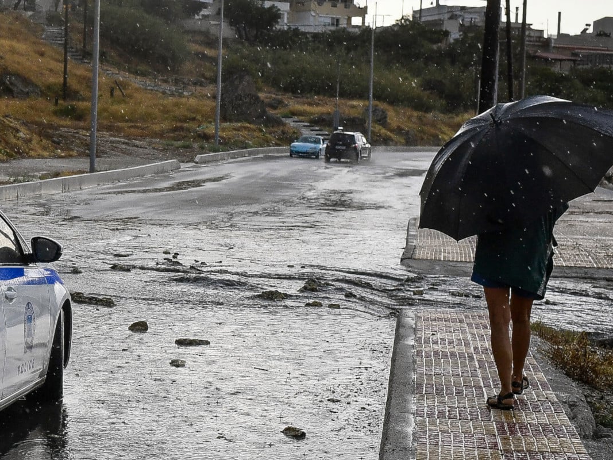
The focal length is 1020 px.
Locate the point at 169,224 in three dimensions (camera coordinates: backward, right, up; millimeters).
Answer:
(-17768, -2381, 95)

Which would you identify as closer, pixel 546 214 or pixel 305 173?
pixel 546 214

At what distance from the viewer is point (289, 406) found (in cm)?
627

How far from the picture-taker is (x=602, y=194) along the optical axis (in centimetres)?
3077

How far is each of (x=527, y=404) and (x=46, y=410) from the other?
9.36ft

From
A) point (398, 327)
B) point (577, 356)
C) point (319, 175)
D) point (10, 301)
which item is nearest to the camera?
point (10, 301)

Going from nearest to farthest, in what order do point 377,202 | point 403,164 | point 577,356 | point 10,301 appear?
1. point 10,301
2. point 577,356
3. point 377,202
4. point 403,164

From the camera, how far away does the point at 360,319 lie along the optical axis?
374 inches

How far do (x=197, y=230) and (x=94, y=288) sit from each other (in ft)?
20.9

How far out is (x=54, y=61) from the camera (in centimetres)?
7858

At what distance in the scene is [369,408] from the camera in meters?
6.30

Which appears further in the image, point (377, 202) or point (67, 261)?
point (377, 202)

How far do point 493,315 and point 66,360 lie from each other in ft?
8.97

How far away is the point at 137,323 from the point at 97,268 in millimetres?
3691

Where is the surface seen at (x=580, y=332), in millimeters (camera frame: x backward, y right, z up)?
(-9357, 2503, -932)

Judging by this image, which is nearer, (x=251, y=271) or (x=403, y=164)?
(x=251, y=271)

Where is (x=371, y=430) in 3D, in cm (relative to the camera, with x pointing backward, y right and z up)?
(-581, 37, -114)

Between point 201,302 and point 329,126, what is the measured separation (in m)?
70.2

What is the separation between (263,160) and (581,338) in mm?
38298

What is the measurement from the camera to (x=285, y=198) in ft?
82.8

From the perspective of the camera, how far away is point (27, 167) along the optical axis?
33.3 m

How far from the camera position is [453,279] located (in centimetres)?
1248

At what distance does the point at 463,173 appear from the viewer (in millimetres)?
5808
